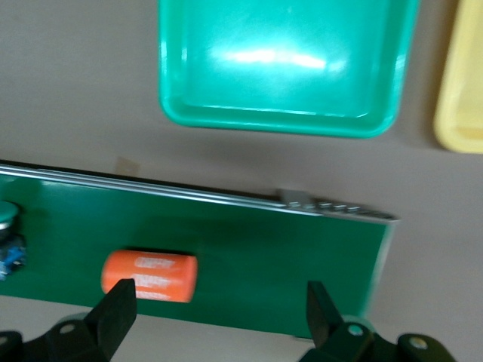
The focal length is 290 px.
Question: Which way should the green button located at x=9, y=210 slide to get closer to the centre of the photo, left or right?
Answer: right

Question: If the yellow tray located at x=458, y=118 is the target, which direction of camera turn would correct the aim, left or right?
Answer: right

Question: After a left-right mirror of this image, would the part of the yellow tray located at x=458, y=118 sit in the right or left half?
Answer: left

